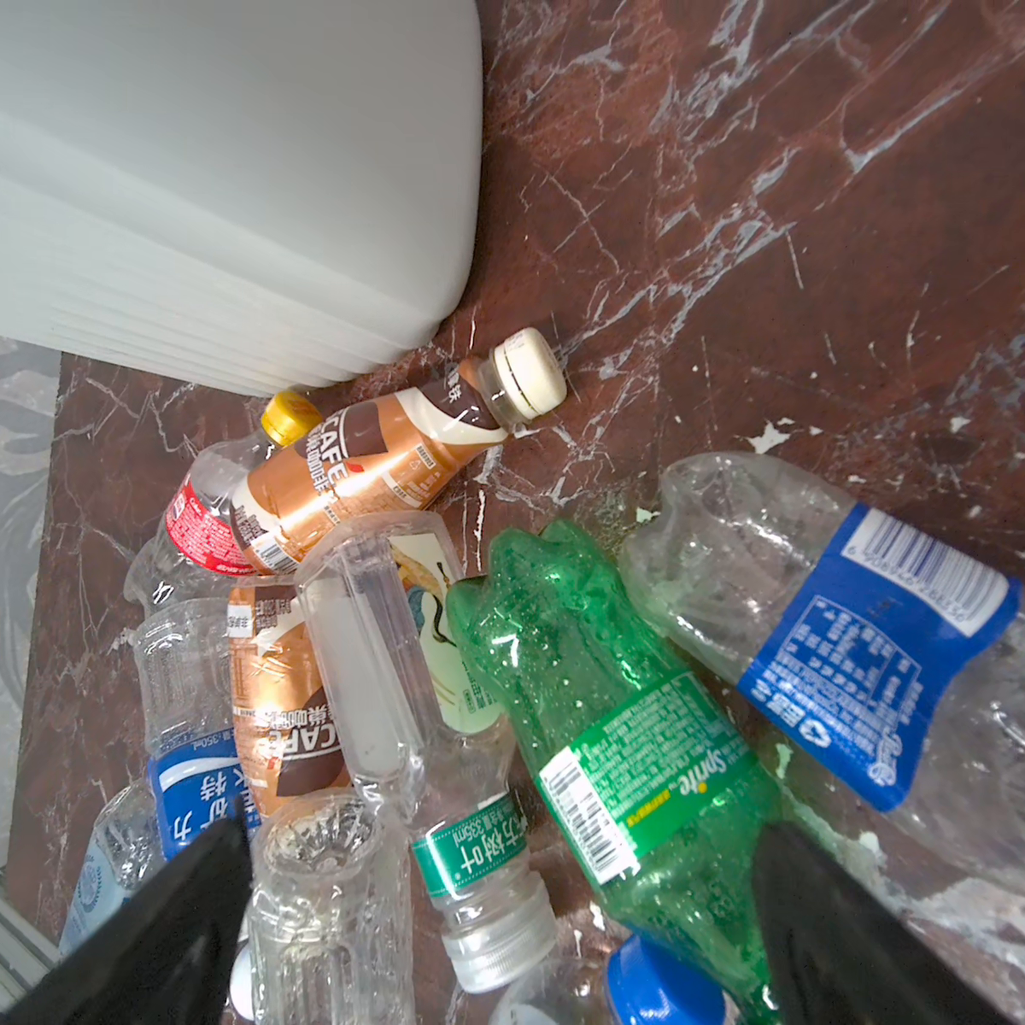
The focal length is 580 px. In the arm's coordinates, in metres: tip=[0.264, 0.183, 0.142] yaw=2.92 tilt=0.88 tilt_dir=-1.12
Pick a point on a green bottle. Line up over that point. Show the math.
Green bottle: pixel (660, 792)
Going straight down, the gripper lands at: (661, 761)
Error right in the picture ≈ 0.000 m
Error up in the picture ≈ -0.007 m
Picture right, in the arm's axes = (cos(yaw), sin(yaw)) = (cos(2.92), sin(2.92)) = (-0.976, 0.220)
Picture up, in the arm's axes = (-sin(yaw), cos(yaw)) = (-0.220, -0.976)
Move = error right * picture right + error up * picture up = 0.000 * (-0.976, 0.220) + (-0.007) * (-0.220, -0.976) = (0.002, 0.007) m
New position = tip + move = (0.264, 0.183) + (0.002, 0.007) = (0.266, 0.190) m
Distance to move = sqrt(0.002^2 + 0.007^2) = 0.007 m
Lined up before the move (within 0.02 m)? 0.007 < 0.02, so yes
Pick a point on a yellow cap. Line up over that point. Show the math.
Yellow cap: pixel (289, 418)
Going straight down, the gripper lands at: (661, 761)
Error right in the picture ≈ -0.192 m
Error up in the picture ≈ 0.135 m
Picture right, in the arm's axes = (cos(yaw), sin(yaw)) = (cos(2.92), sin(2.92)) = (-0.976, 0.220)
Picture up, in the arm's axes = (-sin(yaw), cos(yaw)) = (-0.220, -0.976)
Move = error right * picture right + error up * picture up = -0.192 * (-0.976, 0.220) + 0.135 * (-0.220, -0.976) = (0.158, -0.174) m
New position = tip + move = (0.264, 0.183) + (0.158, -0.174) = (0.422, 0.009) m
Distance to move = sqrt(0.158^2 + (-0.174)^2) = 0.235 m
Lined up before the move (within 0.02 m)? 0.235 >= 0.02, so no
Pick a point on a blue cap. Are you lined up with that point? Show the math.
Blue cap: pixel (660, 991)
Going straight down, the gripper lands at: (661, 761)
Error right in the picture ≈ -0.009 m
Error up in the picture ≈ -0.060 m
Picture right, in the arm's axes = (cos(yaw), sin(yaw)) = (cos(2.92), sin(2.92)) = (-0.976, 0.220)
Picture up, in the arm's axes = (-sin(yaw), cos(yaw)) = (-0.220, -0.976)
Move = error right * picture right + error up * picture up = -0.009 * (-0.976, 0.220) + (-0.060) * (-0.220, -0.976) = (0.022, 0.057) m
New position = tip + move = (0.264, 0.183) + (0.022, 0.057) = (0.286, 0.240) m
Distance to move = sqrt(0.022^2 + 0.057^2) = 0.061 m
Lined up (within 0.02 m)? 0.061 >= 0.02, so no
